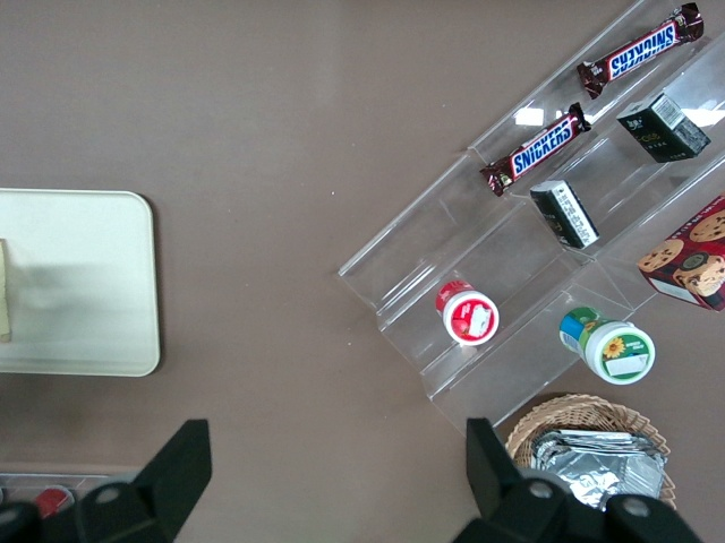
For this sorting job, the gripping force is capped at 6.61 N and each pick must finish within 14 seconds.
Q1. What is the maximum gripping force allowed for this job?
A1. 6.61 N

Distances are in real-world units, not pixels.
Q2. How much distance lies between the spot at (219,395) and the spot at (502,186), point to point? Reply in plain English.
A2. Measured in 3D, the distance from the spot at (219,395) to the spot at (502,186) is 18.7 in.

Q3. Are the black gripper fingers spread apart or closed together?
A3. The gripper is open, with its two black fingers well apart.

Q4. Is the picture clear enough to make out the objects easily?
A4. Yes, the image is reasonably sharp and evenly lit, with a few bright reflections on the clear plastic.

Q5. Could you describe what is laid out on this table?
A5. A clear plastic organizer on a brownish-grey surface holds wrapped chocolate bars, small dark boxes and little round containers, with a cookie box at its right side. A wicker basket with a silver foil package sits below it, and a pale tray lies on the left. Two black gripper fingers reach in from the bottom.

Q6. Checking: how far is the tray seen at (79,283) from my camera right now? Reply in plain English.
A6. Measured from the camera, the tray seen at (79,283) is 24.3 in away.

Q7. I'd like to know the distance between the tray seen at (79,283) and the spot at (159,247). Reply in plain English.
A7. The segment joining the tray seen at (79,283) and the spot at (159,247) has a length of 4.9 in.

